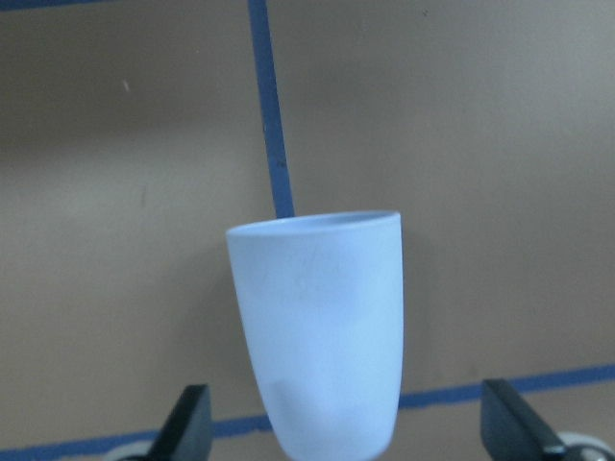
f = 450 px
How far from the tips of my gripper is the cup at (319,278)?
42 millimeters.
